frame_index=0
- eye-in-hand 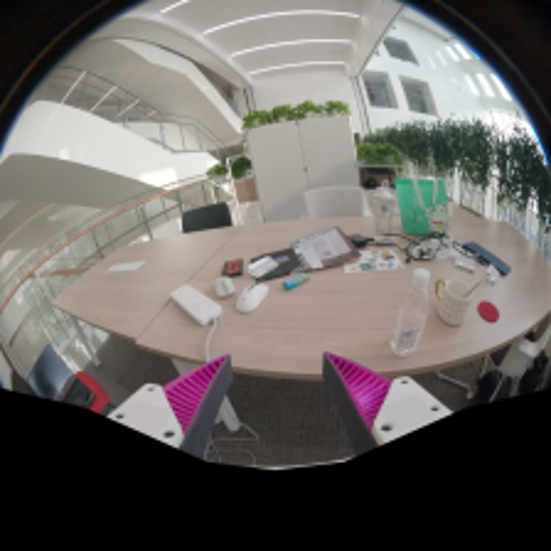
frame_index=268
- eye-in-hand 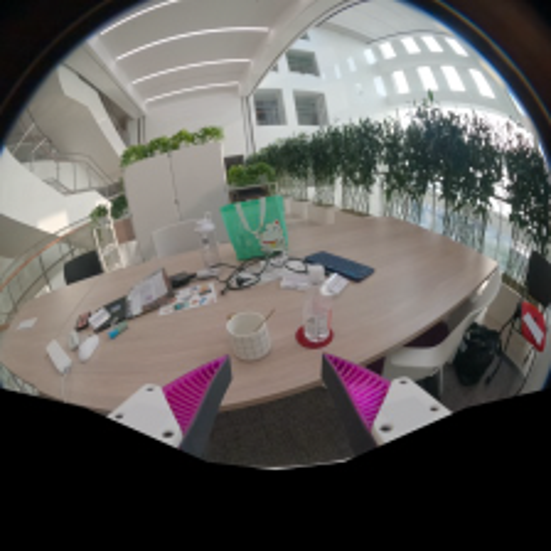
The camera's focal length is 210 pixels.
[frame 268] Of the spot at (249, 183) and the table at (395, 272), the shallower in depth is the table at (395, 272).
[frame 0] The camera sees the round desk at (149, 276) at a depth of 0.93 m.
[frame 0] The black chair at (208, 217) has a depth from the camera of 1.73 m.
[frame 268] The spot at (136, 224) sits 2.61 m from the camera.
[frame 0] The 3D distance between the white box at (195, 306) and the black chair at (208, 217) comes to 1.32 m.
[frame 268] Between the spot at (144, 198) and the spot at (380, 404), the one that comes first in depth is the spot at (380, 404).
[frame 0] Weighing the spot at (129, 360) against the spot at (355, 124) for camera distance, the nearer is the spot at (129, 360).
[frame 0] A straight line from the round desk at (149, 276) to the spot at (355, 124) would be 7.38 m long.
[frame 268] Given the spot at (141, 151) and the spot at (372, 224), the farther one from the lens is the spot at (141, 151).
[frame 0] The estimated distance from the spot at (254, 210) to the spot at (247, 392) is 2.89 m.
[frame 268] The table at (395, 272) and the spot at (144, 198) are 3.15 m apart.
